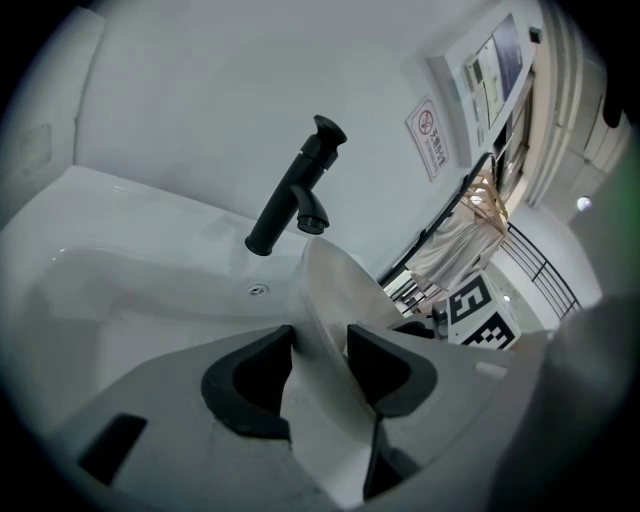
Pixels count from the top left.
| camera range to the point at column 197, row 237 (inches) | 7 |
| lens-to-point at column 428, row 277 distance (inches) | 32 |
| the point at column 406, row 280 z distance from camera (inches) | 88 |
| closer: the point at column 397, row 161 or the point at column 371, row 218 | point at column 397, row 161 |
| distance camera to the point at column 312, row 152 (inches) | 6 |
